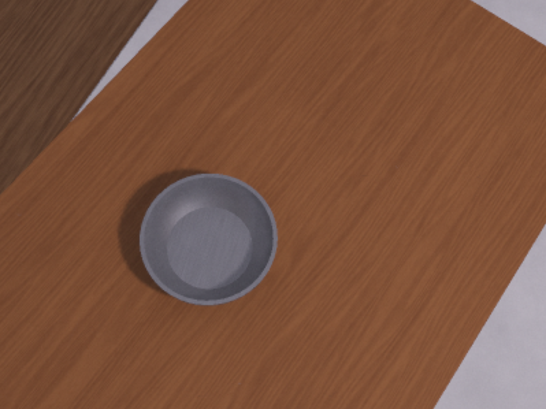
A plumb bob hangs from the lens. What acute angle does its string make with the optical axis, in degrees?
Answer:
Around 20°.
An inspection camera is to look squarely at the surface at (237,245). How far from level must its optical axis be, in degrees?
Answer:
Around 90°.
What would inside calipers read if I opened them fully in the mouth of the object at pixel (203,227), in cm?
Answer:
Around 10.1 centimetres.
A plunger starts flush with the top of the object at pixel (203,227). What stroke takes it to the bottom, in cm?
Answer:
Around 2.8 centimetres.
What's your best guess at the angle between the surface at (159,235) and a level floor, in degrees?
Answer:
Around 49°.
